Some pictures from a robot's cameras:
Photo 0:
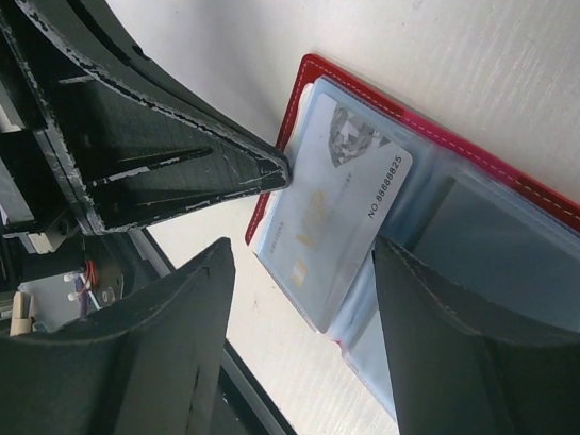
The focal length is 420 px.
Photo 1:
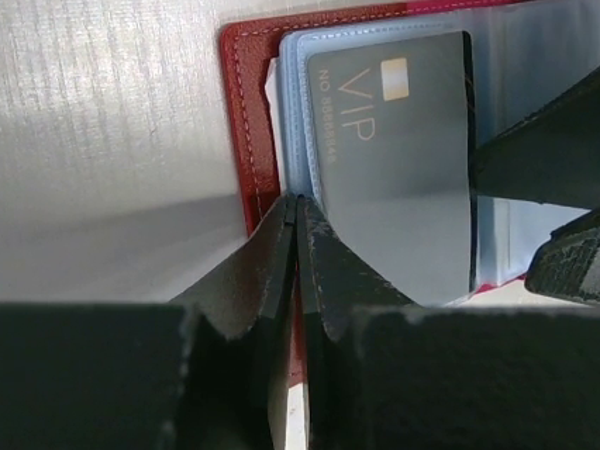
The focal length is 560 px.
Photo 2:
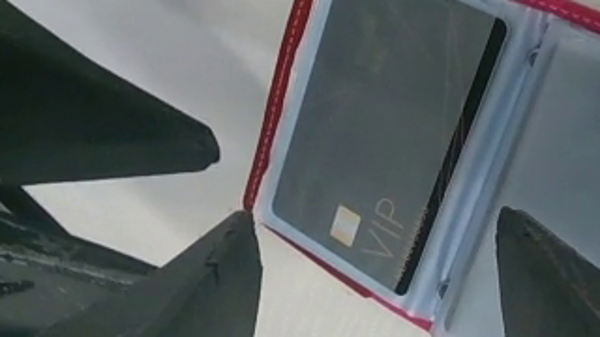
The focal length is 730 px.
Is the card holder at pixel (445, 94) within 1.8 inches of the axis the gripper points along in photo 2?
Yes.
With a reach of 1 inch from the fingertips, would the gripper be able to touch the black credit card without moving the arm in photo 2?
No.
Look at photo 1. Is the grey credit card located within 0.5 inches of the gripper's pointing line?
No.
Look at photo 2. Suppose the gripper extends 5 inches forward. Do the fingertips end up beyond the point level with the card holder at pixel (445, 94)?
Yes.
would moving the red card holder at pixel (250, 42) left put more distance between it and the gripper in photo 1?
Yes.
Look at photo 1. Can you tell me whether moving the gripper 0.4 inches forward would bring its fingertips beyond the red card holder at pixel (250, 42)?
No.
